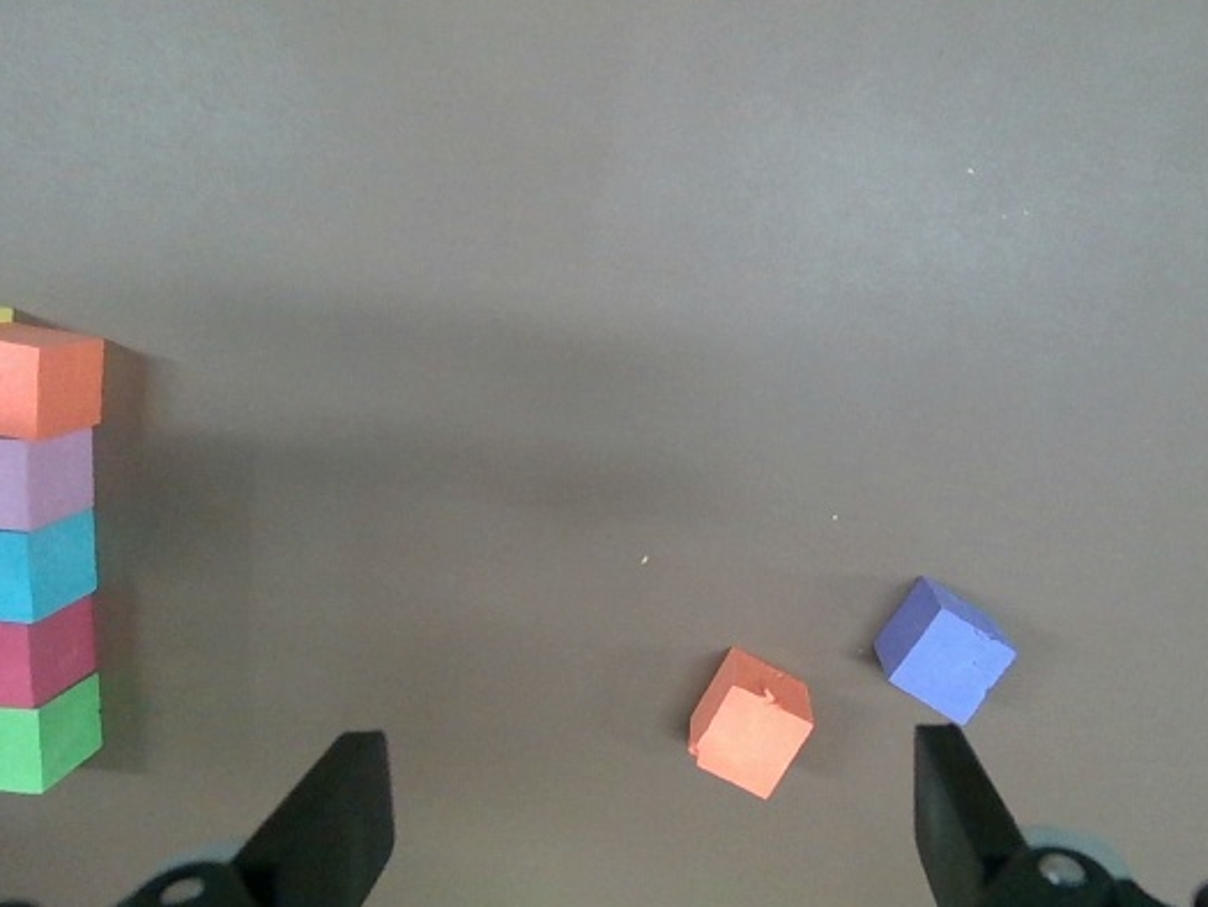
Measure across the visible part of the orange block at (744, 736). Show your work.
True span: about 7.6 cm
Edge pixels: (723, 777), (778, 671)
Apparent span = sqrt((778 - 723)^2 + (777 - 671)^2) = 119 px
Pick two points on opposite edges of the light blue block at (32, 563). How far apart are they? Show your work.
True span: about 5.9 cm
Edge pixels: (30, 531), (37, 621)
Apparent span = sqrt((37 - 30)^2 + (621 - 531)^2) = 90 px
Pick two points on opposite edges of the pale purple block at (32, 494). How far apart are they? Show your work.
True span: about 5.4 cm
Edge pixels: (30, 442), (34, 527)
Apparent span = sqrt((34 - 30)^2 + (527 - 442)^2) = 85 px
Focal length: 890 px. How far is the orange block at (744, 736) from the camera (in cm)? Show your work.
Depth = focal length * true span / apparent span = 890 * 7.6 / 119 = 56.8 cm
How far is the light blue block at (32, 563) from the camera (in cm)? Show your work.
Depth = focal length * true span / apparent span = 890 * 5.9 / 90 = 58.3 cm
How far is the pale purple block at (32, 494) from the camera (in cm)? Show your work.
Depth = focal length * true span / apparent span = 890 * 5.4 / 85 = 56.5 cm
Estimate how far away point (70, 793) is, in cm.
64.6
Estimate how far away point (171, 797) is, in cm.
64.5
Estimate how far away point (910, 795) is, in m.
0.633
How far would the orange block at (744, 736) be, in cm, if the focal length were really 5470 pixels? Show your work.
Depth = focal length * true span / apparent span = 5470 * 7.6 / 119 = 349.3 cm
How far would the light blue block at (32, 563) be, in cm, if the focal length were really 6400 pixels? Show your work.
Depth = focal length * true span / apparent span = 6400 * 5.9 / 90 = 419.6 cm
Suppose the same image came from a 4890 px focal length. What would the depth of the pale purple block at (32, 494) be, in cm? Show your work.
Depth = focal length * true span / apparent span = 4890 * 5.4 / 85 = 310.7 cm
